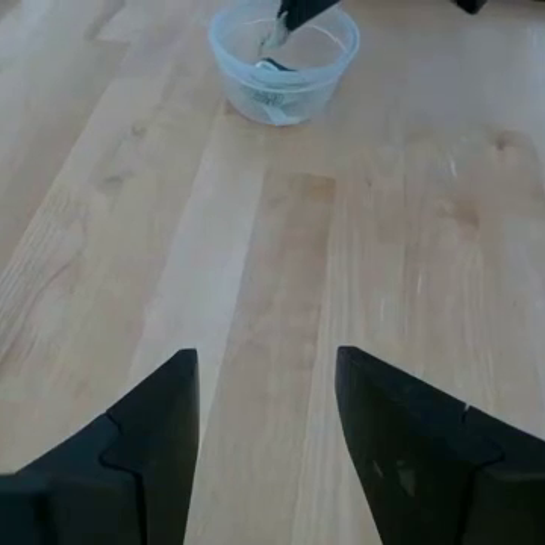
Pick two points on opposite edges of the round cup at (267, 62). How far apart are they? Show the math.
True size ≈ 8.8 cm
Edges: (218, 62), (348, 62)
Size in the image = 348 − 218 = 130 px
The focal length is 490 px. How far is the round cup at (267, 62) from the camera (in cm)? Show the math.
Distance = focal length × true size ÷ size in the image = 490 × 8.8 ÷ 130 = 33.2 cm
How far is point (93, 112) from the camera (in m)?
0.379
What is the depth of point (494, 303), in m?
0.280
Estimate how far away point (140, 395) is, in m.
0.080
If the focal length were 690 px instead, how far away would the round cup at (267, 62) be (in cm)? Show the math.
Distance = focal length × true size ÷ size in the image = 690 × 8.8 ÷ 130 = 46.7 cm
